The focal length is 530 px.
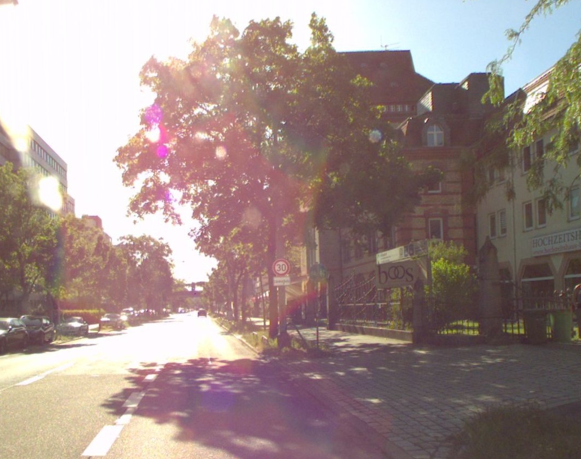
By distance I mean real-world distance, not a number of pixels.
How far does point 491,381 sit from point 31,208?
43542mm

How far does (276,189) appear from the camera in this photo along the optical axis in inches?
704

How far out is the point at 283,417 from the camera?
711 cm

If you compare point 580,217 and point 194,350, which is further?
point 580,217

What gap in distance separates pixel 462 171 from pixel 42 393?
8389 mm

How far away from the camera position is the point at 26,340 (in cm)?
2309

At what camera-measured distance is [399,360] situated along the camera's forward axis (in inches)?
515

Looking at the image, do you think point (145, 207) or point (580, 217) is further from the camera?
point (580, 217)

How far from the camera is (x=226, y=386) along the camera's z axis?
10210mm

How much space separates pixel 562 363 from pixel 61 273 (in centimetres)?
2910

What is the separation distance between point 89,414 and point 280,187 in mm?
11370

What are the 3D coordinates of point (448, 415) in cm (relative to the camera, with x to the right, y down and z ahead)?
(197, 239, 702)

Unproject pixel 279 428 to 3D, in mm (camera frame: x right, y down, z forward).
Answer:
(-170, 2516, 6579)

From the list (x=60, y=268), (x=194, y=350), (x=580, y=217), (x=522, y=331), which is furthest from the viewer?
(x=60, y=268)

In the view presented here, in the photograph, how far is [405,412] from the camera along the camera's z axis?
7404 mm

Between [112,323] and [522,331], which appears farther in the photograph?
[112,323]

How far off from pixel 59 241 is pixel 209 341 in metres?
12.4

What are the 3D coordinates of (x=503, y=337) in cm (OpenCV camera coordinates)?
(553, 294, 1521)

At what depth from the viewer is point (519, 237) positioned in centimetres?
3237

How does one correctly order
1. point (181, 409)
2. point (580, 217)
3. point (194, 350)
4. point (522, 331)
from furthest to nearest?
point (580, 217)
point (194, 350)
point (522, 331)
point (181, 409)

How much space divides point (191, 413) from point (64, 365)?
8969 millimetres

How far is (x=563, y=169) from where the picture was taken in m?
29.0

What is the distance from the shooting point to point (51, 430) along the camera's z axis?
240 inches
